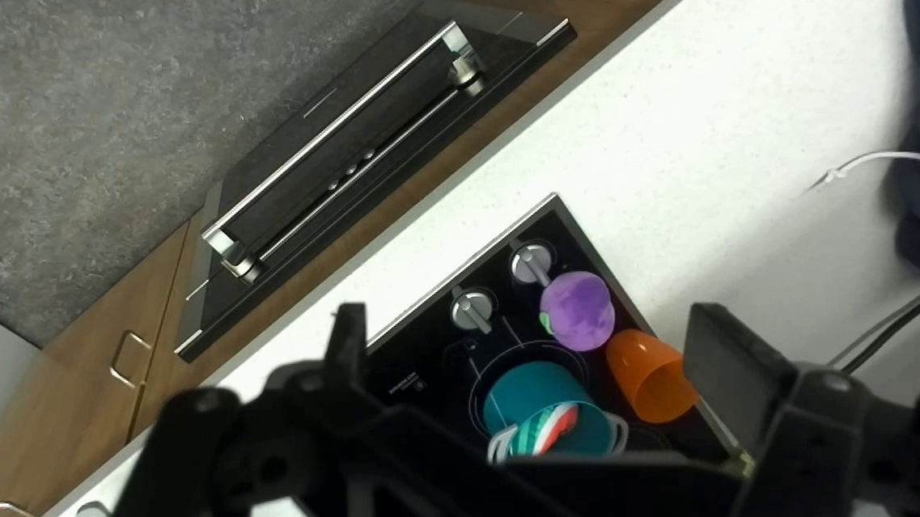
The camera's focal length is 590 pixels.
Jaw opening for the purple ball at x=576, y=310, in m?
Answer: 0.070
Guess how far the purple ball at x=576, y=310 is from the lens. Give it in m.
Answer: 0.542
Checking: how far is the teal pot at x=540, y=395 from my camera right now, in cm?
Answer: 57.1
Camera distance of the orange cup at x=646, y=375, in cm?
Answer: 56.8
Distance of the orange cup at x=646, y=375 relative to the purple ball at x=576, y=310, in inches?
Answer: 4.0
